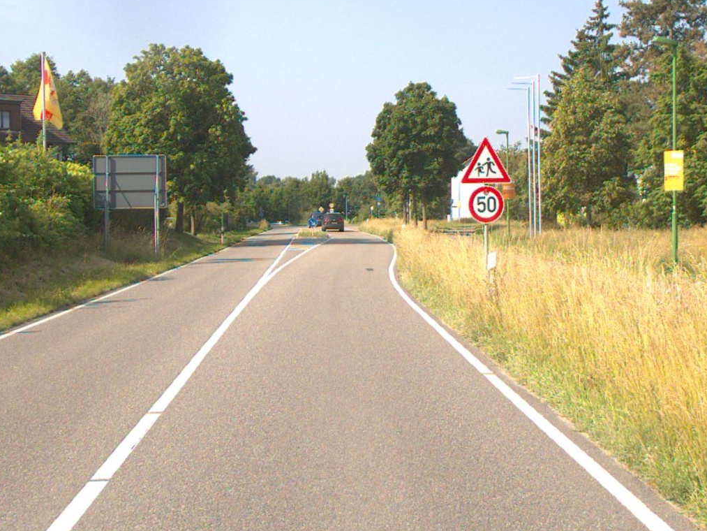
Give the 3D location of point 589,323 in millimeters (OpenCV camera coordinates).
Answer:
(2089, 482, 10025)

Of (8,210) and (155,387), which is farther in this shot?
(8,210)

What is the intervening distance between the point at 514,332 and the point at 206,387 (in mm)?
3550

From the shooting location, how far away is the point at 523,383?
10.7 metres

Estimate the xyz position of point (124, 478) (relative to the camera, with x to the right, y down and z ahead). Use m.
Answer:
(-1.34, 1.18, 6.60)

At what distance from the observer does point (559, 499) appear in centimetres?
622

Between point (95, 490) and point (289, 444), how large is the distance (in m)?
1.72

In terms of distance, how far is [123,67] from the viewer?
62.9m

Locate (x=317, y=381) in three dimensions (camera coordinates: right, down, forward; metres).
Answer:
(-0.33, 1.02, 10.52)

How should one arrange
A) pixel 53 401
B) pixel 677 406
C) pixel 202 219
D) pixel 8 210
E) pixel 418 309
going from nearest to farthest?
1. pixel 677 406
2. pixel 53 401
3. pixel 418 309
4. pixel 8 210
5. pixel 202 219

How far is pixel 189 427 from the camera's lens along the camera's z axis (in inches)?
326

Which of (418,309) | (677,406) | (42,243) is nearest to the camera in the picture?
(677,406)

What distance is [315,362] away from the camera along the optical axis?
11866 mm

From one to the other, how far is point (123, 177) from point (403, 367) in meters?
29.1

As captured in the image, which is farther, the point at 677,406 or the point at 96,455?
the point at 96,455

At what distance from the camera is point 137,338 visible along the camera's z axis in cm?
1449

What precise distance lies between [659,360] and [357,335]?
781cm

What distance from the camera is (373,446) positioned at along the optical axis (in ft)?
25.0

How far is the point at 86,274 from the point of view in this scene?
2737 centimetres

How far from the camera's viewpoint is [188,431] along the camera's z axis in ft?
26.3

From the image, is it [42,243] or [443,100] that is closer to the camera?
[42,243]

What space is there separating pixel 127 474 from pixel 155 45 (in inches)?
2280

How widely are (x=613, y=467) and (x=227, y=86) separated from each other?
5872 cm
